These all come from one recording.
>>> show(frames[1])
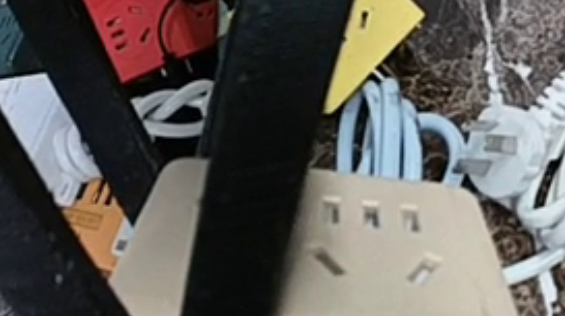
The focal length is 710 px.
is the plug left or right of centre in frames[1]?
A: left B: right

B

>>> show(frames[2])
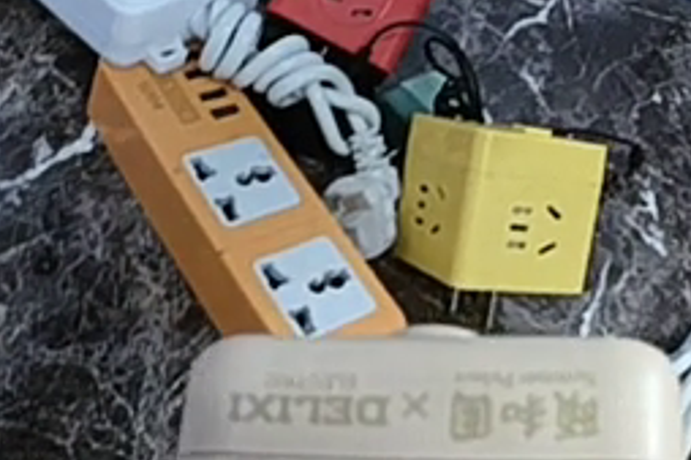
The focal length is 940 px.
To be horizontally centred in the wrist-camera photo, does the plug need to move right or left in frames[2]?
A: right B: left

B

